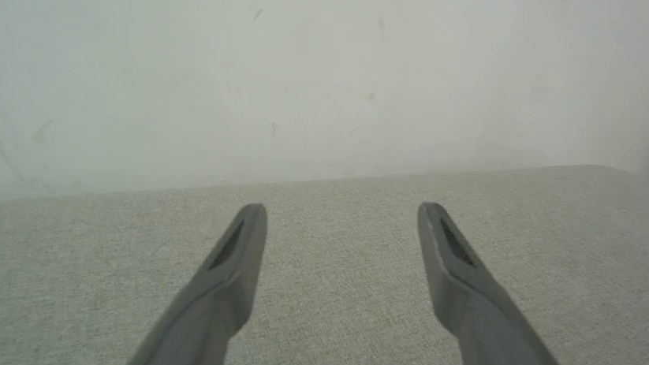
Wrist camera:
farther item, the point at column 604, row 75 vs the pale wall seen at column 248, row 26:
the point at column 604, row 75
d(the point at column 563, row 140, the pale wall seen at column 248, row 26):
0.627m
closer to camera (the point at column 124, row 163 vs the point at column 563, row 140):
the point at column 124, row 163
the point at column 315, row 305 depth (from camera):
0.223m
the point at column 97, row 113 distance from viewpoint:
0.392m
